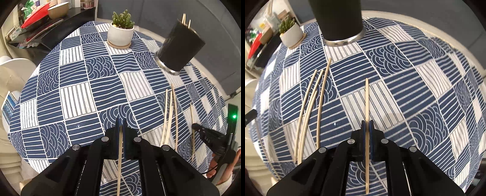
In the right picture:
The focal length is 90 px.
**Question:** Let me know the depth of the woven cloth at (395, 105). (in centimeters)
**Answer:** 13.0 cm

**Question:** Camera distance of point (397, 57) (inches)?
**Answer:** 6.1 in

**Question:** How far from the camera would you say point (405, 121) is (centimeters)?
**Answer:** 12.3 cm

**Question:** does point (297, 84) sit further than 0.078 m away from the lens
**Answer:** yes

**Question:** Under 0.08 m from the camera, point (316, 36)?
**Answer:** no

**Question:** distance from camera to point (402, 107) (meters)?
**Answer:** 0.128 m

